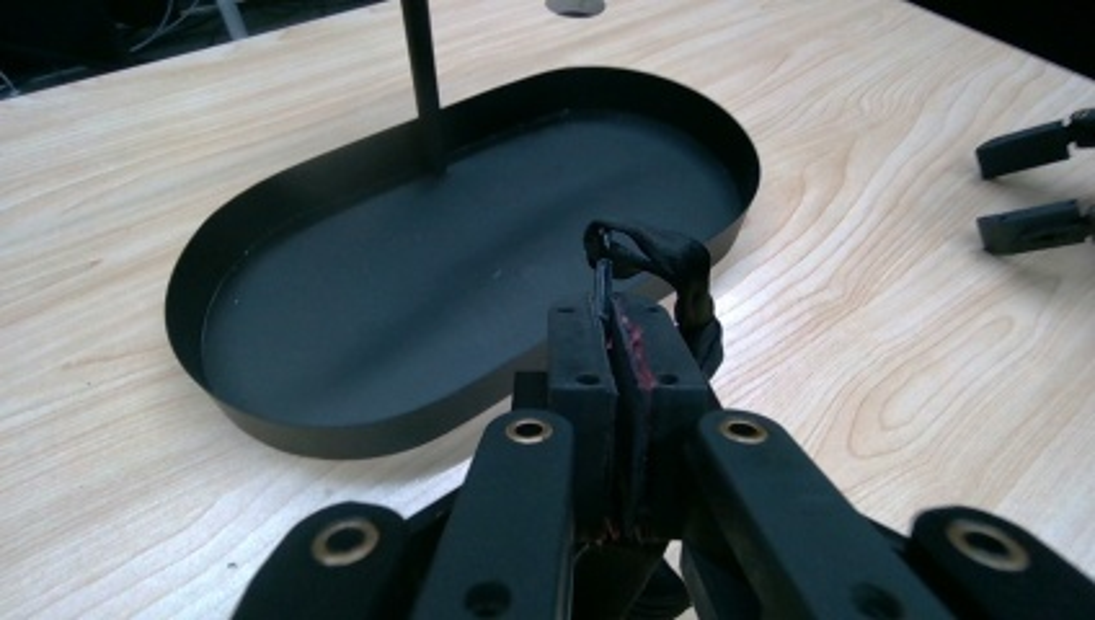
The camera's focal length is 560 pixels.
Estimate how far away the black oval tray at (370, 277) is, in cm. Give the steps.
True span ≈ 29.8 cm
Edges: (199, 383), (728, 119)
Span in pixels = √((728 − 199)² + (383 − 119)²) = 591 px
Depth = focal length × true span ÷ span in pixels = 560 × 29.8 ÷ 591 = 28.2 cm
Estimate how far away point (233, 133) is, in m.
0.34
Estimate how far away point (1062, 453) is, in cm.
23.1
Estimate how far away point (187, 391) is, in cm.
23.3
